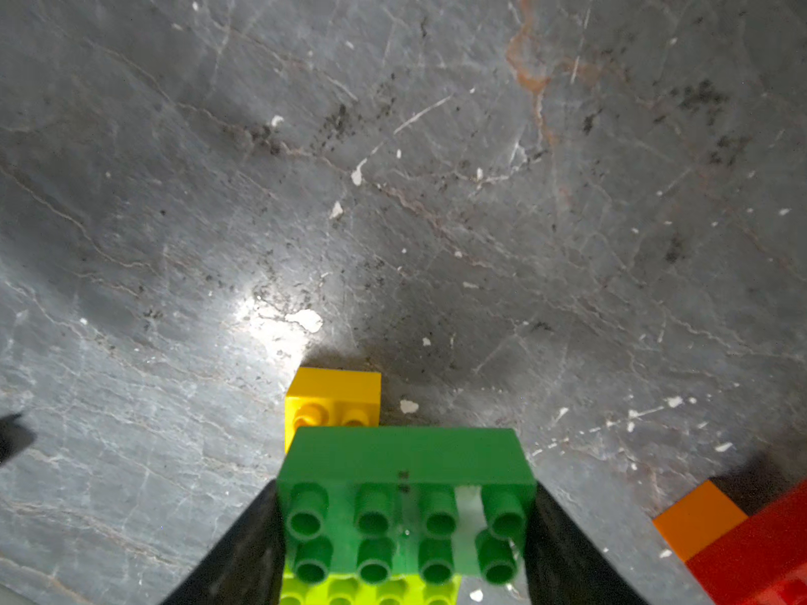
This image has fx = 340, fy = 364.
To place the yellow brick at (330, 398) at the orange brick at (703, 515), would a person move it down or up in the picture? down
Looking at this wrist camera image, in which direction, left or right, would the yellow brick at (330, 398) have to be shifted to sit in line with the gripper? right
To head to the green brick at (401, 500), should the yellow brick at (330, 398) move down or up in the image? down
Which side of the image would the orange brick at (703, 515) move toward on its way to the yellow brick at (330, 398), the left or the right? left
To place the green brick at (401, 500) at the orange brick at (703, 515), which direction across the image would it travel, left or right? right
